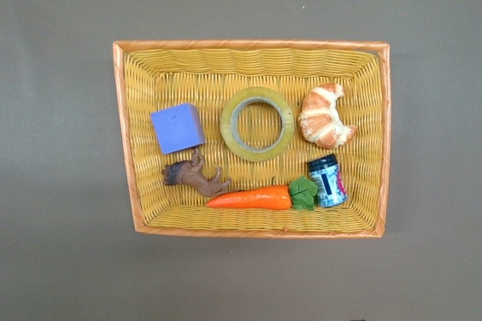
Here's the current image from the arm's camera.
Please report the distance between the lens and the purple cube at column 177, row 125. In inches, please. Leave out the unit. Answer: 18.9
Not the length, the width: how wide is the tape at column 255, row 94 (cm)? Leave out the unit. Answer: 11.1
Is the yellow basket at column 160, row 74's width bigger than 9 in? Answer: yes
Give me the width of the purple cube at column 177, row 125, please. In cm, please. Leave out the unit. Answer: 6.4
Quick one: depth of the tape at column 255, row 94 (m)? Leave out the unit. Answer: 0.497
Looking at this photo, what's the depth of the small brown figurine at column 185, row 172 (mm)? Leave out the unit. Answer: 524
